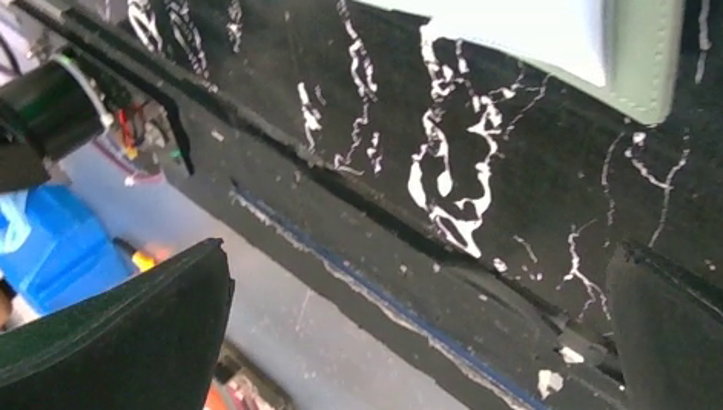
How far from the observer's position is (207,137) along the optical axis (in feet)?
1.42

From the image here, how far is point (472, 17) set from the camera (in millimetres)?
174

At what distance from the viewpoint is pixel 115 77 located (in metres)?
0.46

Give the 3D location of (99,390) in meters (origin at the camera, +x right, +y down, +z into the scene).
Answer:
(-0.035, 0.025, 0.094)

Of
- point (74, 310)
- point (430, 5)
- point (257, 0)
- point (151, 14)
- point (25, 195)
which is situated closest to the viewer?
point (74, 310)

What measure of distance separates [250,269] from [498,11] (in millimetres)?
400

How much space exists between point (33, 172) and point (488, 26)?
0.38 m

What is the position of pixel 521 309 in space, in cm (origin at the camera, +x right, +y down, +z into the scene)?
(7.1, 4.6, 29.4)

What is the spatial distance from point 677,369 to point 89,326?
0.291 feet

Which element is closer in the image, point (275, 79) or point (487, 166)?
point (487, 166)

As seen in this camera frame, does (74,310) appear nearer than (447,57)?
Yes

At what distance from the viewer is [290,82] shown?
30.1cm

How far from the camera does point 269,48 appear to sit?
0.30 metres

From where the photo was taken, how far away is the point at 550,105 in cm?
19.8

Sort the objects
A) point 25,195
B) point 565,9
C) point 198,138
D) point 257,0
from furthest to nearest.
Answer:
point 25,195 → point 198,138 → point 257,0 → point 565,9

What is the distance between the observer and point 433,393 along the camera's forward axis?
42.6 cm

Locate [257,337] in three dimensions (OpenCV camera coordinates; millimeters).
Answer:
(-100, 128, 674)

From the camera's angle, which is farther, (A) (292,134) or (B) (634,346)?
(A) (292,134)

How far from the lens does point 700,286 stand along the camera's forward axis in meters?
0.11

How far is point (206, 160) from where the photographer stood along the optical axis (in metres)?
0.45

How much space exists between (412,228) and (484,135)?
9.8cm

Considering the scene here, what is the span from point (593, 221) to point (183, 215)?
1.378 ft

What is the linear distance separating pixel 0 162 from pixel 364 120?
0.27 meters
